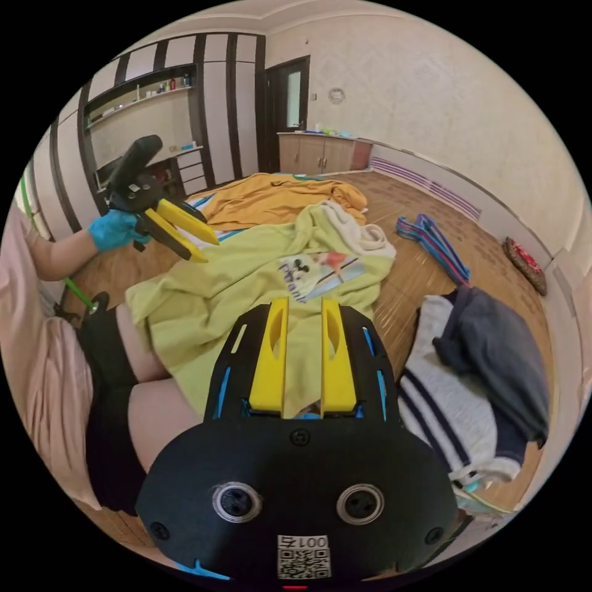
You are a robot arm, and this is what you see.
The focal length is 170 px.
Q: Nearer to camera: the spot at [222, 388], or the spot at [297, 209]?
A: the spot at [222, 388]
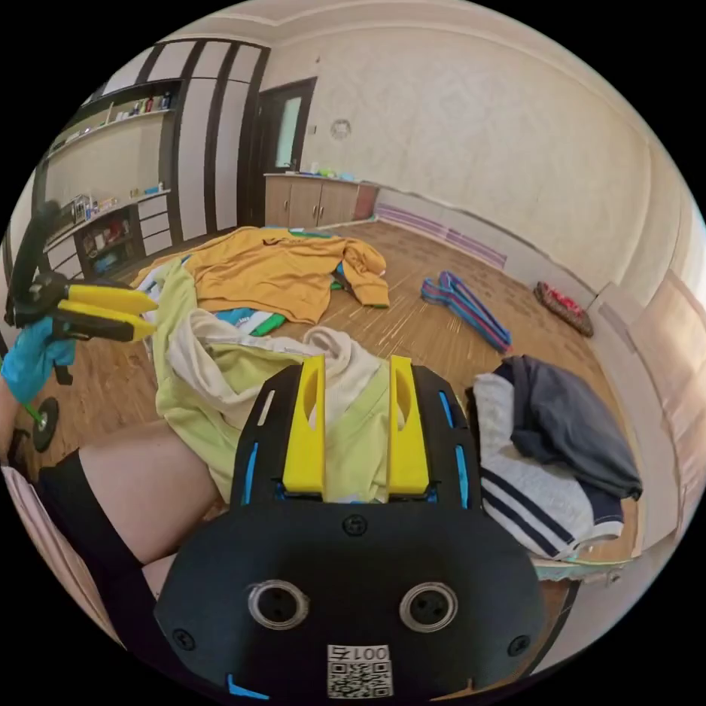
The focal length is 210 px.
Q: Nearer to camera: the spot at [515, 454], or the spot at [416, 467]?
A: the spot at [416, 467]
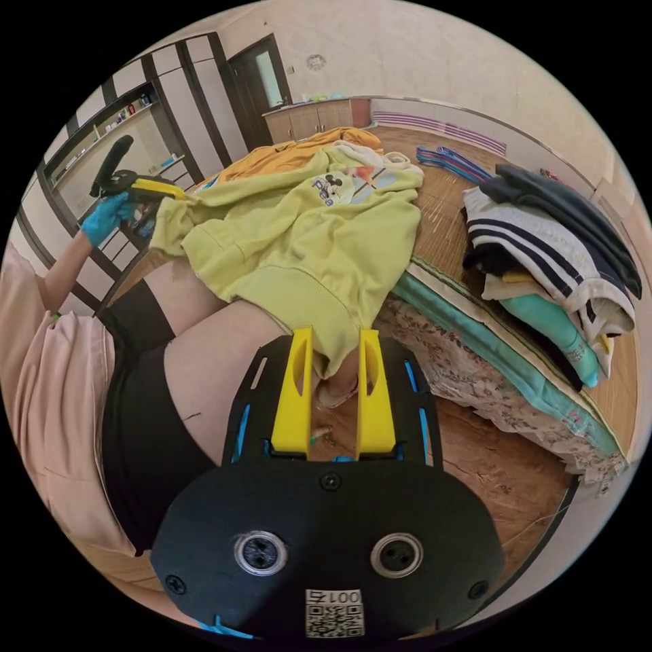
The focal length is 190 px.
Q: Nearer to camera: the spot at [409, 225], or the spot at [464, 447]?
A: the spot at [409, 225]
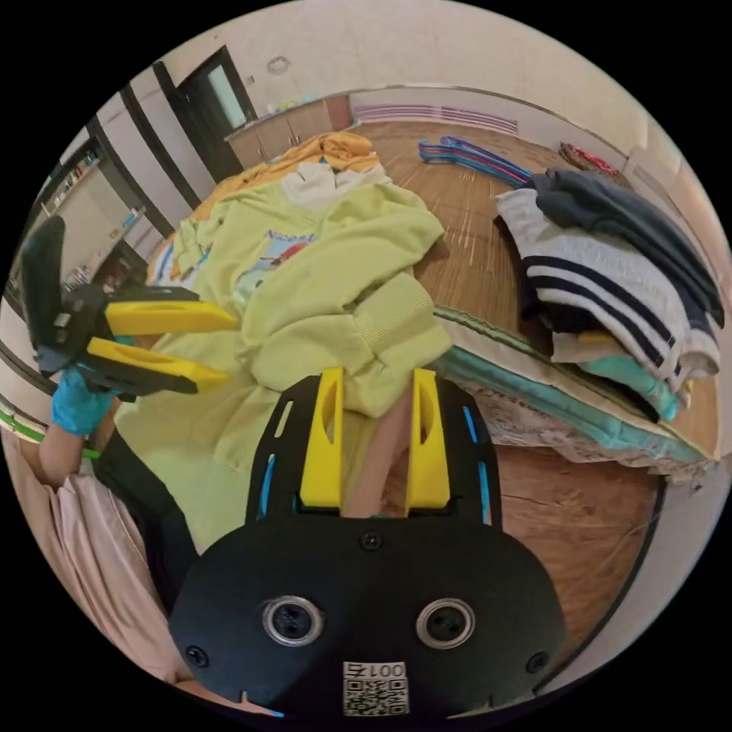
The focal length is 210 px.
Q: Nearer to camera: the spot at [207, 284], or the spot at [528, 369]?
A: the spot at [528, 369]
